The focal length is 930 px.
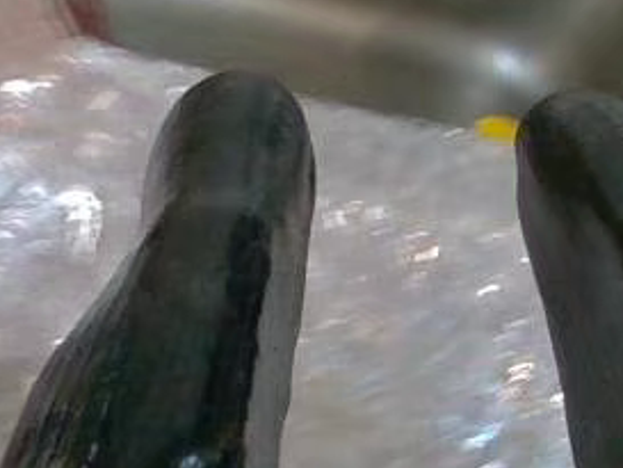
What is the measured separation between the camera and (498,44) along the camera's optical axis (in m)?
0.58

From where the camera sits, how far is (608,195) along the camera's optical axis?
83 mm

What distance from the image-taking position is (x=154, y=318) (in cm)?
6.4

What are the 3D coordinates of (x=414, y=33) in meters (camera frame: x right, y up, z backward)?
(0.063, 0.124, -0.560)

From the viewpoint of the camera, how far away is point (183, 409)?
0.06 m

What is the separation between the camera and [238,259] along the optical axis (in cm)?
6.9

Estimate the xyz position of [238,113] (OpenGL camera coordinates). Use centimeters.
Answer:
(-0.8, 1.2, -9.5)

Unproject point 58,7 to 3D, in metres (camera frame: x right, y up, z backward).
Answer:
(-0.056, 0.050, -0.202)

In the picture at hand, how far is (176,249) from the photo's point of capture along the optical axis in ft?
0.23

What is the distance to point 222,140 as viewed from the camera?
0.292ft

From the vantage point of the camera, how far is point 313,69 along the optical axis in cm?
50.8

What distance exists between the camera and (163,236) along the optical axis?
0.238 ft
